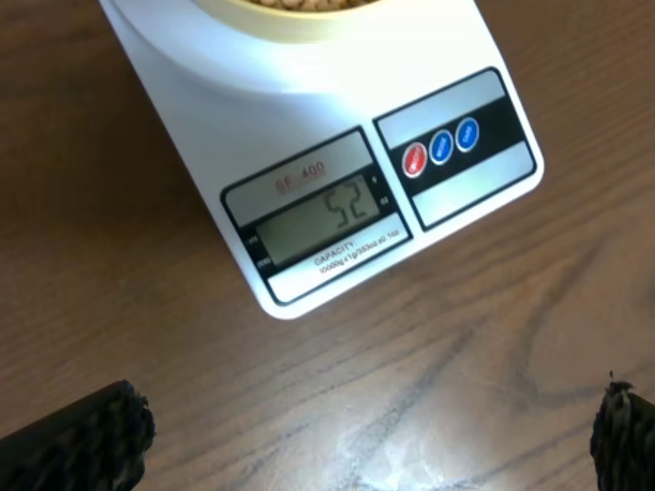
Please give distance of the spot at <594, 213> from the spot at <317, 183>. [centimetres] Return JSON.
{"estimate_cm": 15.2}
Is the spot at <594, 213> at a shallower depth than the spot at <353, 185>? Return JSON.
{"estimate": false}
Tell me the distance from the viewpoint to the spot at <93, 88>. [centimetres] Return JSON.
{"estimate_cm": 21.9}
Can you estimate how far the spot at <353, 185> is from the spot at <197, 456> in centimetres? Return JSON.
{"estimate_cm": 13.6}
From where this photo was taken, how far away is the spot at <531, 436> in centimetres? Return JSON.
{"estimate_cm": 23.0}
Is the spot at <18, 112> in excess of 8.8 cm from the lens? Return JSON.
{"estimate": true}
